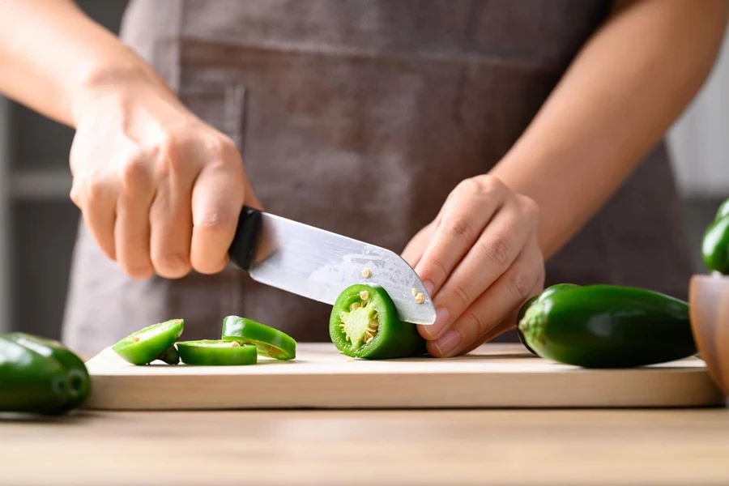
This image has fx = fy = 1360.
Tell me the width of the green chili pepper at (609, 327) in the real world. 4.1 cm
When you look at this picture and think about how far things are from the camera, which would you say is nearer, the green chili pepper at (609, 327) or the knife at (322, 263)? the green chili pepper
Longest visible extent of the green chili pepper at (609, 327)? 8.6 cm
